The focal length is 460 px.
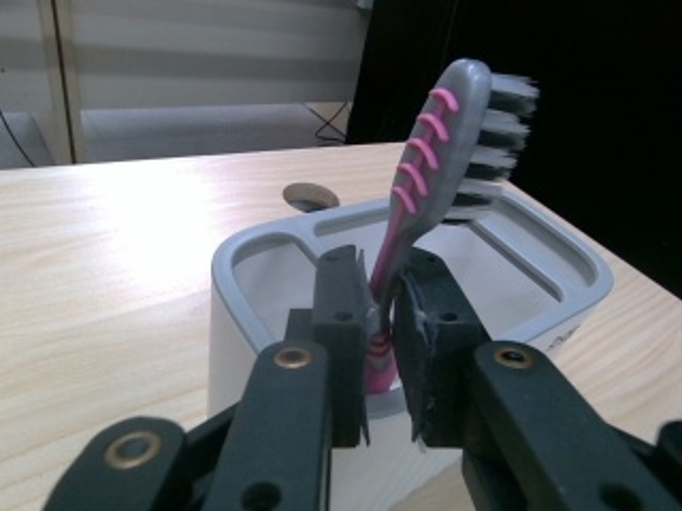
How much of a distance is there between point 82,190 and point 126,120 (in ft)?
5.243

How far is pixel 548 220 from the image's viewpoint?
0.672 feet

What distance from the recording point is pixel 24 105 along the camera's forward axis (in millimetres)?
1200

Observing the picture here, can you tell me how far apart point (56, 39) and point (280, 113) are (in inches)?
41.09

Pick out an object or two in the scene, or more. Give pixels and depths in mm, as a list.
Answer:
- toothbrush [433,160]: 80 mm

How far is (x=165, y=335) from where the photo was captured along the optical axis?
0.246 meters

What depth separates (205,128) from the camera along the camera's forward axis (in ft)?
6.045

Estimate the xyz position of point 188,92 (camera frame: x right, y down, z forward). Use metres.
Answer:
(-0.483, -0.517, 1.456)

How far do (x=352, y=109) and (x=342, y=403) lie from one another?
1419 mm

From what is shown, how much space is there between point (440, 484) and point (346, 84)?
1.760 meters

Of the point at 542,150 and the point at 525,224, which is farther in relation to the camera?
the point at 542,150

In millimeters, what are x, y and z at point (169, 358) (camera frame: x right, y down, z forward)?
(-88, 53, 236)

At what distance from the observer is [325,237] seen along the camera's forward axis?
0.542 feet

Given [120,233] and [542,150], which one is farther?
[542,150]

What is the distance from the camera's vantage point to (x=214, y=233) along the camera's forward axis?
32.5 cm

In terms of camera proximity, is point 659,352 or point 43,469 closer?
point 43,469

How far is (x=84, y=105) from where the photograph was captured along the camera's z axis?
4.274 ft

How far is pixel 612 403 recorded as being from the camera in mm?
286
